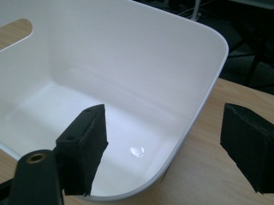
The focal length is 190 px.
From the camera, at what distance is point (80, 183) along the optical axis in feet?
0.229

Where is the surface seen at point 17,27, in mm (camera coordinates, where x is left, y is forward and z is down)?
(287, 463, -181)

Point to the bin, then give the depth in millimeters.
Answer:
(95, 51), 288 millimeters

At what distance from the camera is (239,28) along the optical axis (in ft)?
3.171

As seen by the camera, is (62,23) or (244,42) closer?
(62,23)

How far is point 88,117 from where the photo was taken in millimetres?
83

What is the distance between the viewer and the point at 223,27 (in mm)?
1714

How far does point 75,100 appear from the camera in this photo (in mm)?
299

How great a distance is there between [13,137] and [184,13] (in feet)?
6.306

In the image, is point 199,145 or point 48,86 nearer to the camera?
point 199,145

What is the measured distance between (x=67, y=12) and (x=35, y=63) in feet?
0.303

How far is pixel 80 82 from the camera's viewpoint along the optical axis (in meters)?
0.312

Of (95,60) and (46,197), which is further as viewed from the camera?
(95,60)

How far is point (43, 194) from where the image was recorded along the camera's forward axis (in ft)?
0.165

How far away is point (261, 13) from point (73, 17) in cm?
112.2

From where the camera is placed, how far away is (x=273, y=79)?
1.266 metres

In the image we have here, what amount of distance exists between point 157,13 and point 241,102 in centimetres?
21.7

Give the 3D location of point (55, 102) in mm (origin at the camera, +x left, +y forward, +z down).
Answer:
(126, 298, -1)
